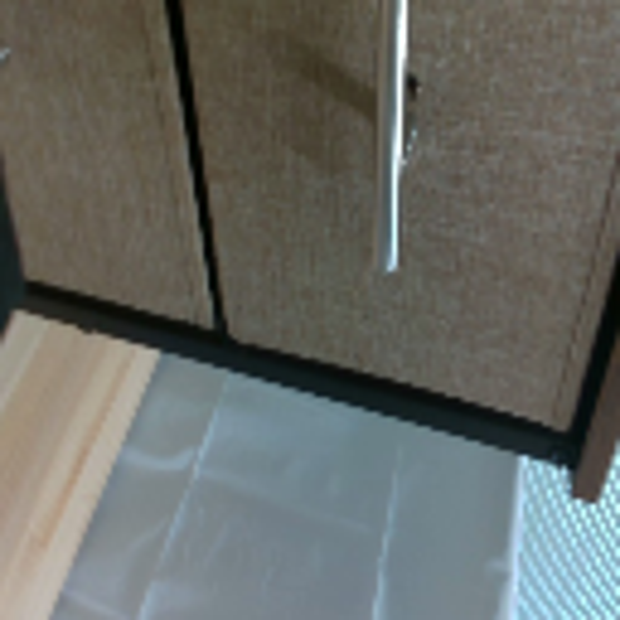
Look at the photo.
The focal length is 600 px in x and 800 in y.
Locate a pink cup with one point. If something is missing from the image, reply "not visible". not visible
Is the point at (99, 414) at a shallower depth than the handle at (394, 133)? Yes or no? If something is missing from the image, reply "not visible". No.
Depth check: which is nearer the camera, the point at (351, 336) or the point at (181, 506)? The point at (351, 336).
